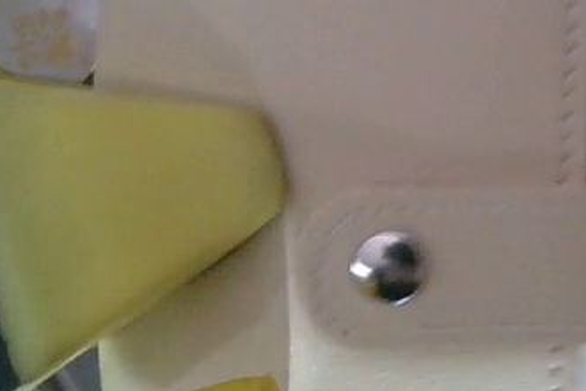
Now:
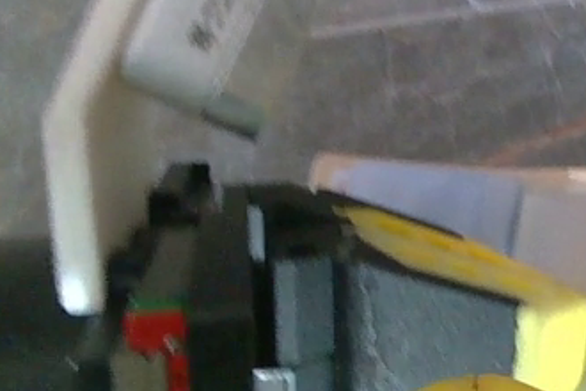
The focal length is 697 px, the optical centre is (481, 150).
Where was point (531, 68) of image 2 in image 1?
out of view
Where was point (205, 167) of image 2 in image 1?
moved
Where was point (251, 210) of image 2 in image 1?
moved
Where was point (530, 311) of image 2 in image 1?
moved
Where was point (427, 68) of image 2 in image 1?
out of view
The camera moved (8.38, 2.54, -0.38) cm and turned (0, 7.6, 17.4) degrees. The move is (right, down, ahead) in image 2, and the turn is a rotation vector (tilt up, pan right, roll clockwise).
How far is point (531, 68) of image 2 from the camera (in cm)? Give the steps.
In image 1: out of view, so can't triangulate
Depth by eye ≈ 22.2 cm
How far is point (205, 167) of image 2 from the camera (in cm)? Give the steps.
In image 1: it moved, so can't triangulate
Depth by eye ≈ 17.8 cm
